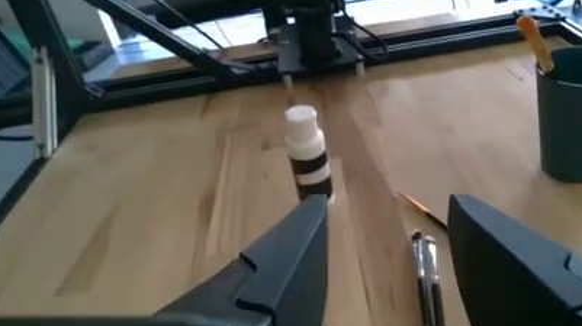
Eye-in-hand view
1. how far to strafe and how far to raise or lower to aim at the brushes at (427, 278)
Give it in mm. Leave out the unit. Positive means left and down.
(-46, +175)
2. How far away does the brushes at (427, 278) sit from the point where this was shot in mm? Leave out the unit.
354
